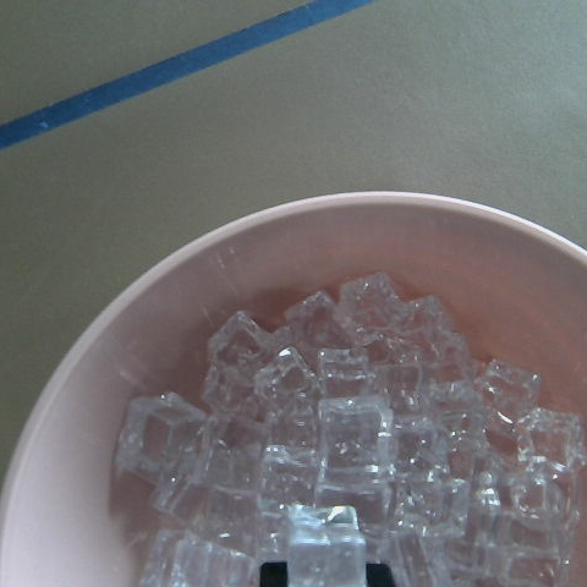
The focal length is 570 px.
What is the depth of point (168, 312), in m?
0.17
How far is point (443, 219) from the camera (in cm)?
15.6
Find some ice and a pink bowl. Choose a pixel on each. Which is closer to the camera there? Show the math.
Ice: at (158, 439), depth ≈ 20.0 cm
Pink bowl: at (536, 305), depth ≈ 17.9 cm
Depths: 17.9 < 20.0
Answer: pink bowl
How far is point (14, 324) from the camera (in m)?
0.25
